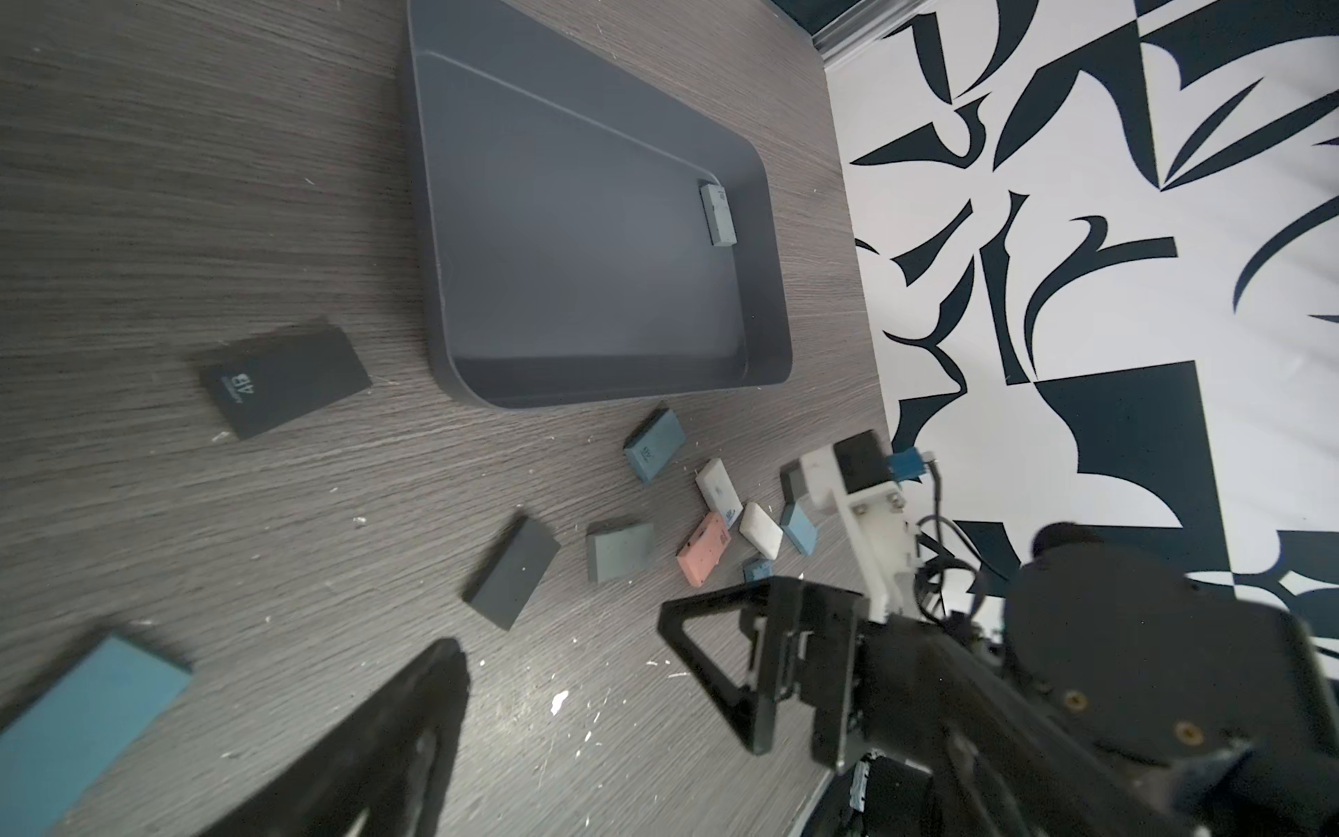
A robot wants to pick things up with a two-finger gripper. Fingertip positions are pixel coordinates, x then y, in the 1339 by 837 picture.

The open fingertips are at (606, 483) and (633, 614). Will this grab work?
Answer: Yes

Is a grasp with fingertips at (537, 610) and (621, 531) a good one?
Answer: No

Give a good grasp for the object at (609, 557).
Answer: [[616, 506], [623, 591]]

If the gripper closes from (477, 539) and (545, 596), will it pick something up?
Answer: Yes

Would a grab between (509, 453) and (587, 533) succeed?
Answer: No

